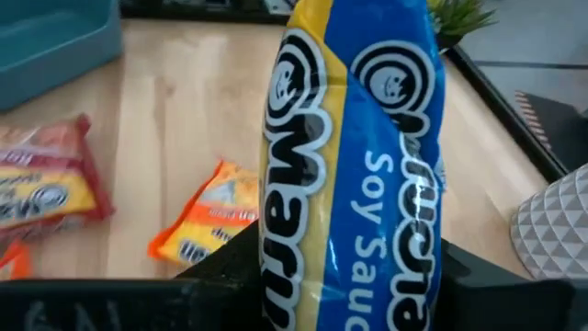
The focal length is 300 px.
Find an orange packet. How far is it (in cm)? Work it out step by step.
Position in the image: (207, 225)
Endpoints: (176, 262), (254, 172)
Span in the image = √((254 − 176)² + (262 − 172)²) = 119 px
Real span ≈ 10.4 cm
Depth = focal length × real span ÷ span in the image = 300 × 10.4 ÷ 119 = 26.2 cm
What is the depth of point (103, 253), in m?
0.24
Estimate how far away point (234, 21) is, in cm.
47.1
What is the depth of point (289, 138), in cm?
6.4
